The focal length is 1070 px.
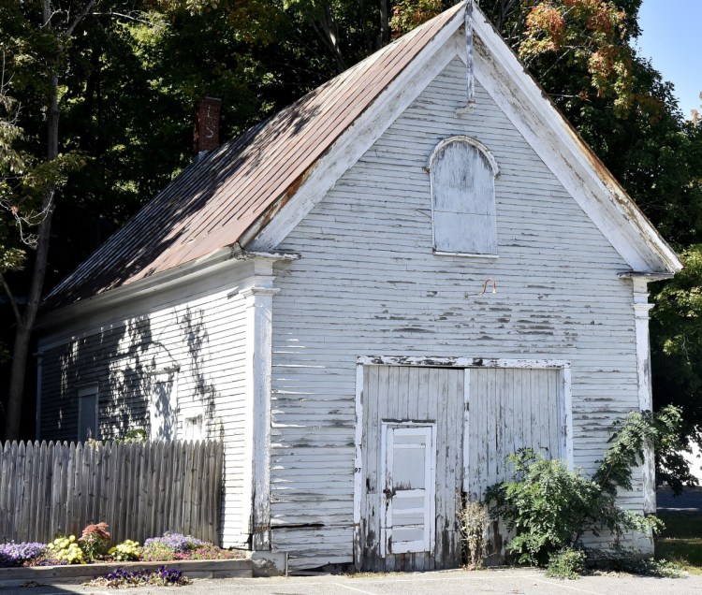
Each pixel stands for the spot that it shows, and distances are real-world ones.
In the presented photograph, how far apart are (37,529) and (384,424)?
4.69 m

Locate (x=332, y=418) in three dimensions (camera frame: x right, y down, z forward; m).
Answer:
(-0.24, 1.61, 14.18)

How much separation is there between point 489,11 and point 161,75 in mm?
9011

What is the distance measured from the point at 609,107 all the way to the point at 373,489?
13.2m

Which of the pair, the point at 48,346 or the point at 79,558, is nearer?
the point at 79,558

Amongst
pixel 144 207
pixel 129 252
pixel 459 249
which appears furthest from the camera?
pixel 144 207

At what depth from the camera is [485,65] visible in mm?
16031

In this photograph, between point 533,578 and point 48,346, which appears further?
point 48,346

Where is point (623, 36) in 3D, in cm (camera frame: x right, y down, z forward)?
(647, -620, 2534)

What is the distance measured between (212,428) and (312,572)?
247cm

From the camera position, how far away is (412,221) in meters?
15.2

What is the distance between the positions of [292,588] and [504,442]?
4.43m

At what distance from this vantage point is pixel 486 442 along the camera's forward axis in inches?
605

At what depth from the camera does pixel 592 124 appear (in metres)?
24.5

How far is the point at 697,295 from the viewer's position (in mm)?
21297

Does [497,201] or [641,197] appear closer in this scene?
[497,201]

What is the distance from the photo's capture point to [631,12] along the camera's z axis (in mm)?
27844

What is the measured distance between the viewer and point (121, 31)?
27.1 meters

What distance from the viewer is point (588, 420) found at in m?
16.0

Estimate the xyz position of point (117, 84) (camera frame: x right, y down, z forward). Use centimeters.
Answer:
(-607, -554, 2780)

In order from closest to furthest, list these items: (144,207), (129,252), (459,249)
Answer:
(459,249) → (129,252) → (144,207)

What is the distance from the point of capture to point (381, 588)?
12.6 metres

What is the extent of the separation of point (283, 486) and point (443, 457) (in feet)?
8.36
